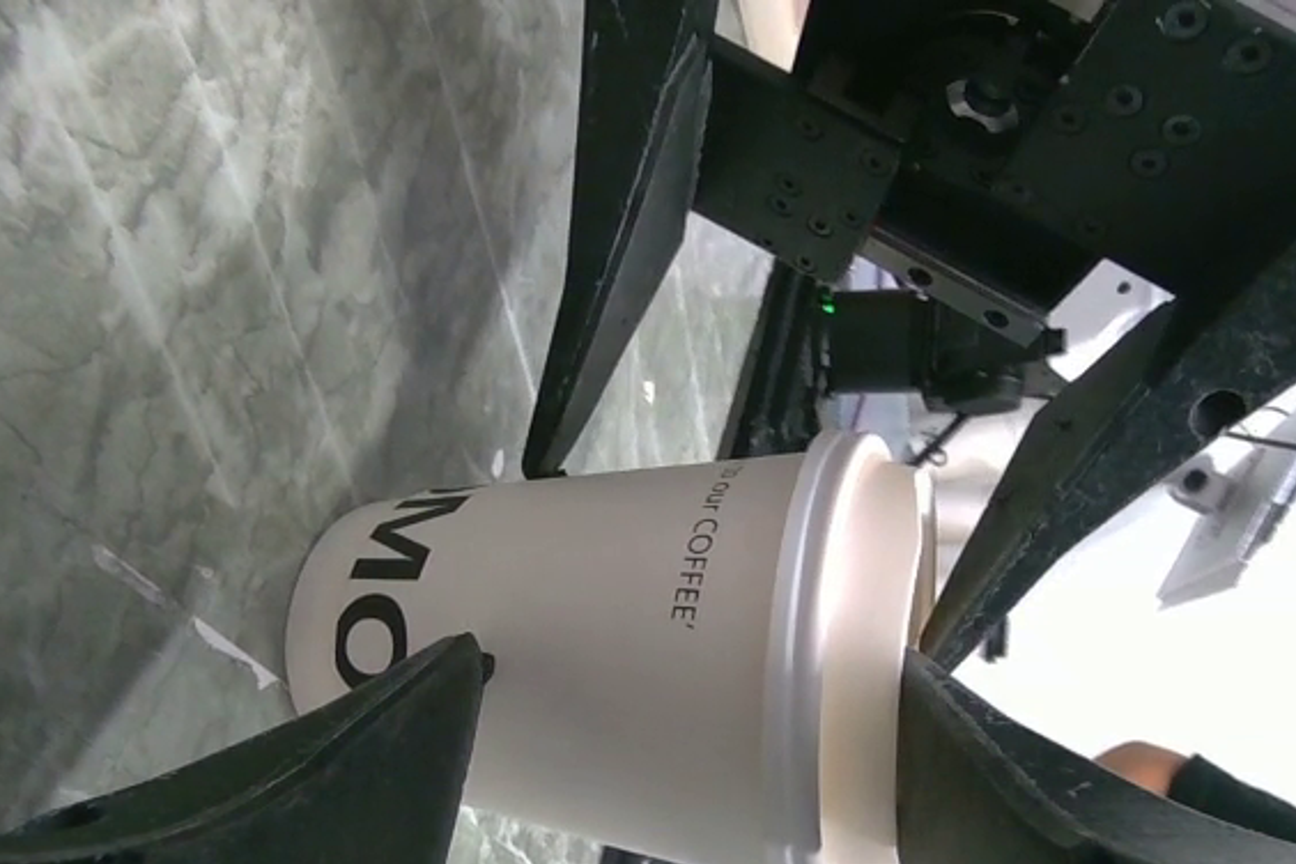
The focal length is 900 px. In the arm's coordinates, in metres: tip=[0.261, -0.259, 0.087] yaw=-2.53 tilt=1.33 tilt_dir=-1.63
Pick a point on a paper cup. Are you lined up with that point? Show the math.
Paper cup: at (695, 630)
Where the gripper would land if it went straight down: (342, 642)
Error right in the image ≈ -0.010 m (measured parallel to the ground, though from here the point appears right of the landing spot)
Error up in the image ≈ 0.006 m
Image right, in the arm's axes = (cos(yaw), sin(yaw)) = (cos(-2.53), sin(-2.53)) = (-0.819, -0.574)
Image up, in the arm's axes = (-sin(yaw), cos(yaw)) = (0.574, -0.819)
Move = error right × image right + error up × image up = -0.010 × (-0.819, -0.574) + 0.006 × (0.574, -0.819) = (0.012, 0.001) m
New position = tip + move = (0.261, -0.259) + (0.012, 0.001) = (0.273, -0.258) m
Distance to move = √(0.012² + 0.001²) = 0.012 m
Lined up (within 0.02 m)? 0.012 < 0.02, so yes
